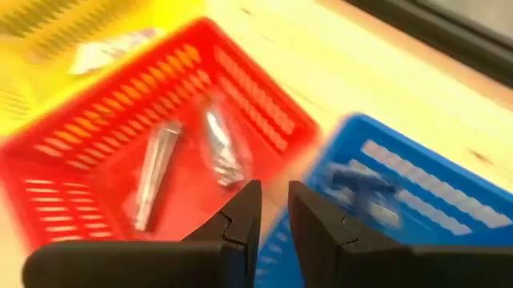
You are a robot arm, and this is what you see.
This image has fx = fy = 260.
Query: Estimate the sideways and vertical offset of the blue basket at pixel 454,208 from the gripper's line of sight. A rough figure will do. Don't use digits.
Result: right: one hundred one millimetres, then down: twenty-eight millimetres
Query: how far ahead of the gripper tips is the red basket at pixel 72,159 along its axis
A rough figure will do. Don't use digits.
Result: sixty-seven millimetres
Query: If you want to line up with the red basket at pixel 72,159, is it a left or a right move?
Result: left
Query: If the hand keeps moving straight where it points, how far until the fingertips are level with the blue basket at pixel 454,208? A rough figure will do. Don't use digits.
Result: twenty-seven millimetres
